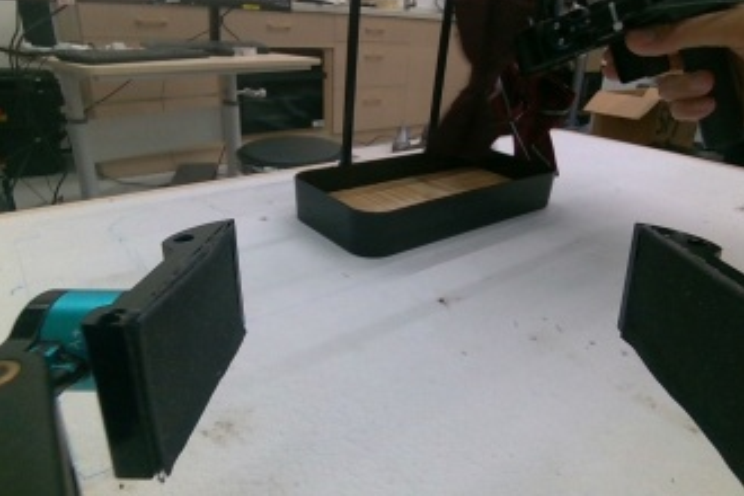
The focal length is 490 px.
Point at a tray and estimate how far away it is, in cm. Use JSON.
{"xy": [402, 213], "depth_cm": 30.2}
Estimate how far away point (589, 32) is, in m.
0.30
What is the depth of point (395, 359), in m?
0.22
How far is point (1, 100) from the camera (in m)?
2.14
